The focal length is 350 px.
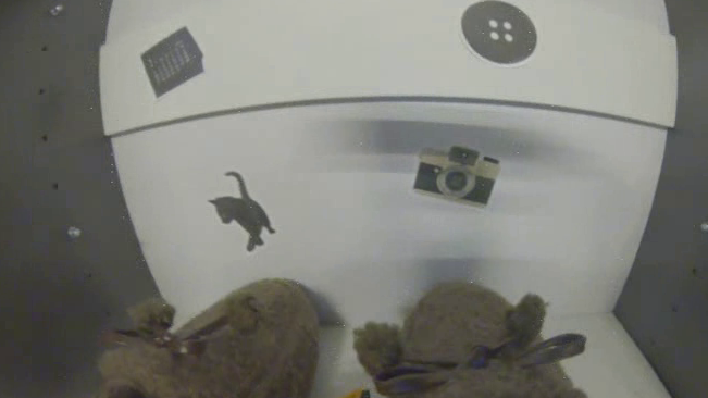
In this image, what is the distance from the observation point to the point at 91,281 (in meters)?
0.173

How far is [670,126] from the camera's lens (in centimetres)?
14.8

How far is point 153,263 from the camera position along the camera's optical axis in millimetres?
229

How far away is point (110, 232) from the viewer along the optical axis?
0.639 feet

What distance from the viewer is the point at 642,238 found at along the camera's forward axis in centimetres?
18.4

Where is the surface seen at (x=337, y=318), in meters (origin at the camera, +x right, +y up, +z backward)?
(-0.013, -0.095, -0.233)

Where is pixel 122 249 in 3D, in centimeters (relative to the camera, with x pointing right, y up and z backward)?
(-16.5, -3.2, -20.5)

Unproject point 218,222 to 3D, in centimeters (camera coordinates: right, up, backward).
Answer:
(-8.6, -1.4, -21.0)

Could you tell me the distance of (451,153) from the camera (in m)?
0.179

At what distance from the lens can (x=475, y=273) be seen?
20.8 centimetres

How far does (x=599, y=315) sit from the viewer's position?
0.685 feet

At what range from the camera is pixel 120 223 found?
204 millimetres
